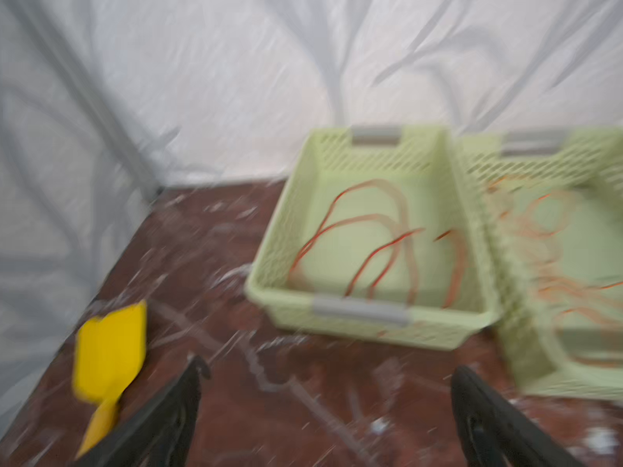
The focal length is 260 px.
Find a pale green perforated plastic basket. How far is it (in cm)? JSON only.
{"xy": [345, 156], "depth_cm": 43.8}
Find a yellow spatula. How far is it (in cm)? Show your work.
Position in the image: (109, 347)
Edge pixels: (73, 375), (132, 380)
Apparent span = √((132 - 73)² + (380 - 375)²) = 59 px
Actual span ≈ 6.3 cm
Distance = focal length × actual span / apparent span = 260 × 6.3 / 59 = 27.8 cm
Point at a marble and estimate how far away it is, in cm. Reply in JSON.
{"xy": [322, 401], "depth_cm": 24.9}
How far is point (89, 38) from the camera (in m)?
0.379
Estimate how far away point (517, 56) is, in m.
0.388
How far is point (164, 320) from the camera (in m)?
0.324
